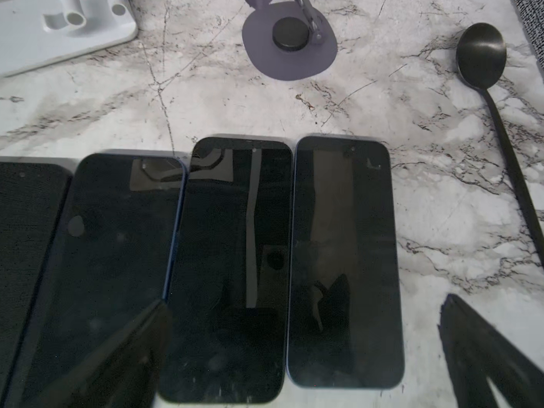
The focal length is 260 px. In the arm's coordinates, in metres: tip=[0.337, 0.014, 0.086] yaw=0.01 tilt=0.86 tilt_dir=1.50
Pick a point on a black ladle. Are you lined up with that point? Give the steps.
Black ladle: pixel (480, 50)
Where the gripper would land if lowered vertically: (283, 302)
Error right in the picture ≈ 0.170 m
Error up in the picture ≈ 0.186 m
Picture right, in the arm's axes = (cos(yaw), sin(yaw)) = (cos(0.01), sin(0.01)) = (1.000, 0.010)
Picture up, in the arm's axes = (-sin(yaw), cos(yaw)) = (-0.010, 1.000)
Move = error right × picture right + error up × picture up = 0.170 × (1.000, 0.010) + 0.186 × (-0.010, 1.000) = (0.168, 0.188) m
Goal = tip + move = (0.337, 0.014) + (0.168, 0.188) = (0.505, 0.202) m
Length of the move = √(0.168² + 0.188²) = 0.252 m
Lined up (within 0.02 m)? 0.252 ≥ 0.02, so no
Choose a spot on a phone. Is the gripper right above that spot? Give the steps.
Phone: pixel (344, 342)
Where the gripper would land if lowered vertically: (283, 302)
Error right in the picture ≈ 0.037 m
Error up in the picture ≈ -0.020 m
Picture right, in the arm's axes = (cos(yaw), sin(yaw)) = (cos(0.01), sin(0.01)) = (1.000, 0.010)
Picture up, in the arm's axes = (-sin(yaw), cos(yaw)) = (-0.010, 1.000)
Move = error right × picture right + error up × picture up = 0.037 × (1.000, 0.010) + (-0.020) × (-0.010, 1.000) = (0.037, -0.020) m
Goal = tip + move = (0.337, 0.014) + (0.037, -0.020) = (0.374, -0.006) m
Length of the move = √(0.037² + (-0.020)²) = 0.042 m
Lined up (within 0.02 m)? 0.042 ≥ 0.02, so no
